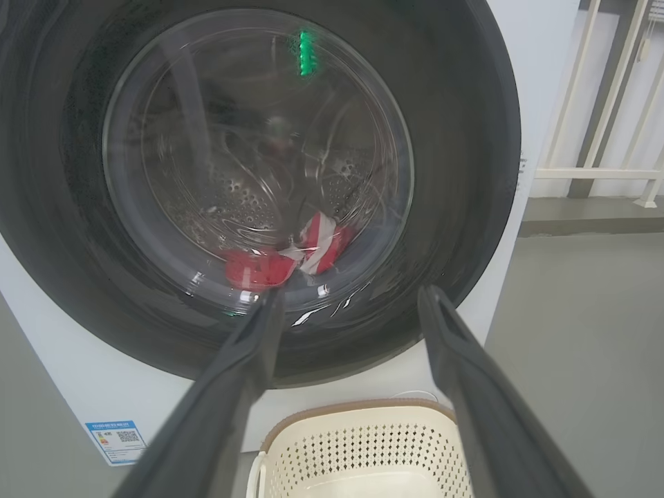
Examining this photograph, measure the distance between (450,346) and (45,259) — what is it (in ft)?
1.284

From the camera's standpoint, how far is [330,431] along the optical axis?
504 mm

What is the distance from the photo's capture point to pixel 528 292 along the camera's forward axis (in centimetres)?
101.0

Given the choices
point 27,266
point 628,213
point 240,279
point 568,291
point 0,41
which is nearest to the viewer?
point 0,41

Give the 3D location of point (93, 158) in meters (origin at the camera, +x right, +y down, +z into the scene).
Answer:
(-0.224, -0.085, 0.326)

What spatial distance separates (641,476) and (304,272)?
2.226ft

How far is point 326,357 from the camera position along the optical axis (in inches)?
16.12

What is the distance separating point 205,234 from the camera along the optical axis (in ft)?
1.511

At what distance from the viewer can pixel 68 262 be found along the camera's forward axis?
34.0 cm

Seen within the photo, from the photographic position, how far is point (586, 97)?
132.7cm

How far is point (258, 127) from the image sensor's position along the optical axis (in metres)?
0.391

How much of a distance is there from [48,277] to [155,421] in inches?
10.89

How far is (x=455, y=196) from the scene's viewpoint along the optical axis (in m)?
0.335

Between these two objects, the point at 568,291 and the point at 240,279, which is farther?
the point at 568,291

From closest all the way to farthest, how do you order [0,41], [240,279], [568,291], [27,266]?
[0,41], [27,266], [240,279], [568,291]

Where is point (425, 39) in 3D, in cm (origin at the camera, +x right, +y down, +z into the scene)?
(7.6, -17.0, 27.3)

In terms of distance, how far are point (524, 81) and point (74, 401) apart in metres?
0.680

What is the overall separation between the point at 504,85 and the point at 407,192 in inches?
5.37

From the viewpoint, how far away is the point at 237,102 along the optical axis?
0.367 m

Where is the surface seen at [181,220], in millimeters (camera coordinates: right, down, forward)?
(-192, -36, 444)

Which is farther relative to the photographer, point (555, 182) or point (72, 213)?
point (555, 182)

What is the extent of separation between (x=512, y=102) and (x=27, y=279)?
517 mm
